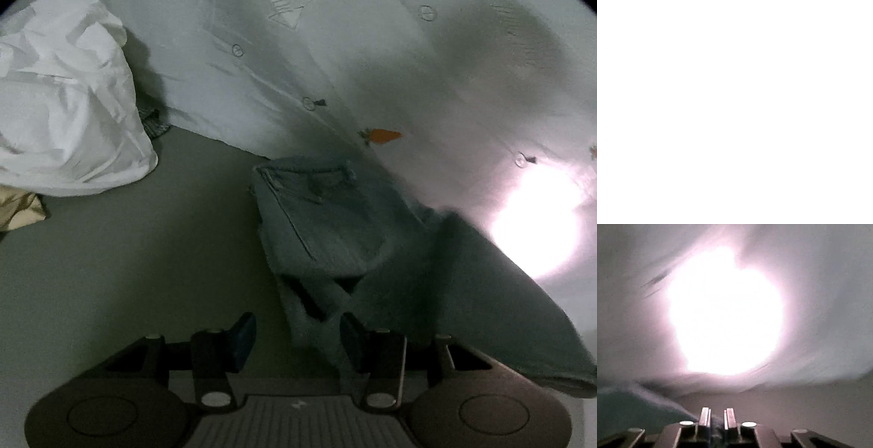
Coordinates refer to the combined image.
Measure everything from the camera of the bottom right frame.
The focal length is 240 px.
From the camera's viewpoint, is the surface at <630, 226> closer in than the surface at <621, 384>?

Yes.

How far off is the surface at <844, 257> from whoever took this picture? Measure in millimeters.

Roughly 477 mm.

which is deeper the surface at <655, 278> or the surface at <800, 365>

The surface at <800, 365>.

How much distance separates the camera from the surface at <779, 232>? Measure in millimeters.

Roughly 449 mm.

So how far away from us is the carrot-print sheet at <826, 230> in this picture? Measure in millimeters.

Roughly 458 mm.

Estimate the camera's range to the surface at <648, 276>. Measure in millimeters.

Roughly 444 mm.

